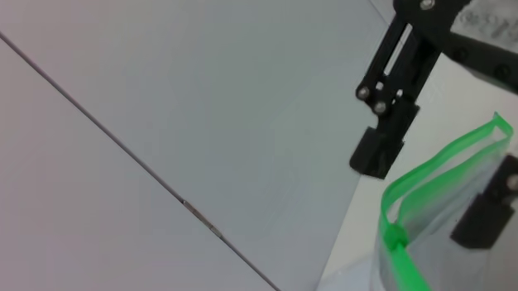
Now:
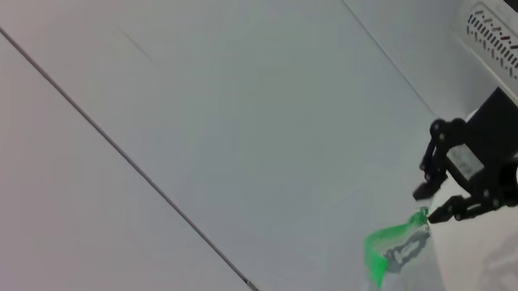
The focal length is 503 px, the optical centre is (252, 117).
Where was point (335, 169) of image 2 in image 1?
[281, 78]
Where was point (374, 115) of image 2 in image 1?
[324, 21]
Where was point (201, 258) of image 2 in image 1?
[125, 175]
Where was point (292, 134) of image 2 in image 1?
[232, 38]
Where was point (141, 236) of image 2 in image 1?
[47, 151]
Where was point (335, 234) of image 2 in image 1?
[282, 148]
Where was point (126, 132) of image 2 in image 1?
[21, 25]
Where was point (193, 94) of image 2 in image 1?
out of view
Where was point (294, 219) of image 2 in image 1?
[235, 132]
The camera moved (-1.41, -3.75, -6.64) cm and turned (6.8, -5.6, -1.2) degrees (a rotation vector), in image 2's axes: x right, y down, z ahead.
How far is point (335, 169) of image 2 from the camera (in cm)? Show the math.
In image 1: (281, 78)
Lens distortion: small
Without the rotation = (281, 78) rotated by (-6.8, 5.6, 1.2) degrees = (331, 139)
Parallax in y = 139 - 169 = -30 px
Pixels from centre = 139 - 117 = 22 px
Depth = (focal length × move down - pixels from centre × move ahead) / parallax = (503 × (-3.75) - 22 × (-6.64)) / (-30) = (-1886.25 - (-146.08)) / (-30) = -1740.17 / (-30) = 58.0 cm
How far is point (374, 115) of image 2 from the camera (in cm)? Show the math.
In image 1: (324, 21)
Lens distortion: small
Without the rotation = (324, 21) rotated by (-6.8, 5.6, 1.2) degrees = (375, 83)
Parallax in y = 83 - 115 = -32 px
Pixels from centre = 83 - 117 = -34 px
Depth = (focal length × move down - pixels from centre × move ahead) / parallax = (503 × (-3.75) - (-34) × (-6.64)) / (-32) = (-1886.25 - 225.76) / (-32) = -2112.01 / (-32) = 66.0 cm
